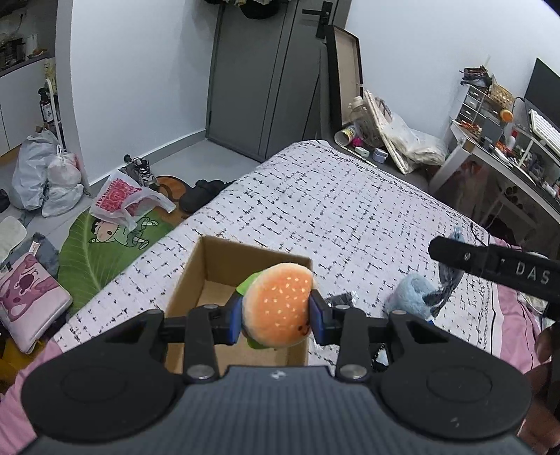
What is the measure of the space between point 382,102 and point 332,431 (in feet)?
3.548

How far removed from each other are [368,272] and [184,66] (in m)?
1.411

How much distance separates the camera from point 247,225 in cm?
48.7

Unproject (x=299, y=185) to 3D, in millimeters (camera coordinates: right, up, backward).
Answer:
(50, 113, -605)

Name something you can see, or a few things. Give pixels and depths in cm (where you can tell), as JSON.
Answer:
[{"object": "denim toy", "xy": [446, 284], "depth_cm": 15.3}, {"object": "pink cushion", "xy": [28, 301]}, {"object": "plush hamburger", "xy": [278, 308], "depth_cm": 12.6}, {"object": "open cardboard box", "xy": [210, 261], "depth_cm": 35.9}, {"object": "fluffy light-blue plush", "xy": [410, 294], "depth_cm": 34.5}, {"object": "green cartoon mat", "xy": [116, 242], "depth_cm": 91.8}]

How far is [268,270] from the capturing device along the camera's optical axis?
5.53 inches

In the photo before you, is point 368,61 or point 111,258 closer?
point 111,258

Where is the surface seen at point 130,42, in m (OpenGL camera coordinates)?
(-0.670, 0.871, -0.806)

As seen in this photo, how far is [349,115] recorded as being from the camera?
0.929 metres

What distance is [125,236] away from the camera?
94.7cm

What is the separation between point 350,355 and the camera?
0.068 meters

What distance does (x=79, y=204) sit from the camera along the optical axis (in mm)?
1015

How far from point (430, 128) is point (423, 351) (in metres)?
1.220

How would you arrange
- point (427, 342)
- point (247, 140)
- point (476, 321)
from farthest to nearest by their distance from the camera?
point (247, 140) > point (476, 321) > point (427, 342)

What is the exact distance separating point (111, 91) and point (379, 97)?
1.243 m

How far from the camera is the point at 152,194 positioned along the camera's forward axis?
40.89 inches

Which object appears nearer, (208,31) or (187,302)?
(187,302)

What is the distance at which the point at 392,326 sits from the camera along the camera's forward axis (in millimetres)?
86
